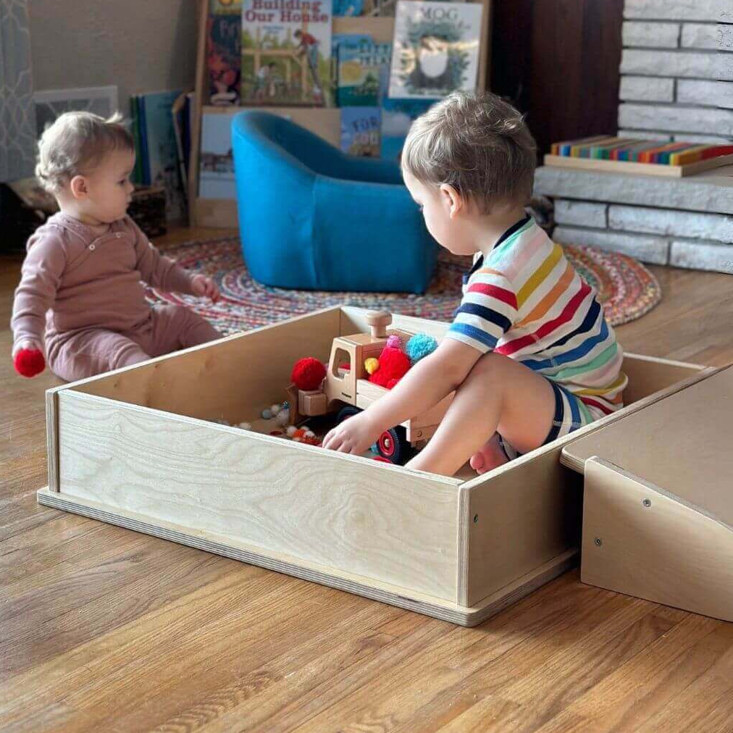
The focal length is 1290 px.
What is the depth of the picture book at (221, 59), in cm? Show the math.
Endpoints: (223, 13), (222, 104)
True size ≈ 32.0 cm
Size in pixels = √((223 − 222)² + (104 − 13)²) = 91 px
Distance = focal length × true size / size in pixels = 1290 × 32.0 / 91 = 453.6 cm
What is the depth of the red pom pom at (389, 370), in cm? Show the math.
Endpoints: (401, 349), (381, 387)
True size ≈ 7.5 cm
Size in pixels = √((401 − 381)² + (387 − 349)²) = 43 px
Distance = focal length × true size / size in pixels = 1290 × 7.5 / 43 = 225.0 cm
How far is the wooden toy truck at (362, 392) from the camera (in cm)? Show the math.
Endpoints: (443, 324), (382, 460)
True size ≈ 27.2 cm
Size in pixels = √((443 − 382)² + (460 − 324)²) = 149 px
Distance = focal length × true size / size in pixels = 1290 × 27.2 / 149 = 235.5 cm
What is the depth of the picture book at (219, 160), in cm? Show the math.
Endpoints: (217, 110), (216, 199)
True size ≈ 31.2 cm
Size in pixels = √((217 − 216)² + (199 − 110)²) = 89 px
Distance = focal length × true size / size in pixels = 1290 × 31.2 / 89 = 452.2 cm
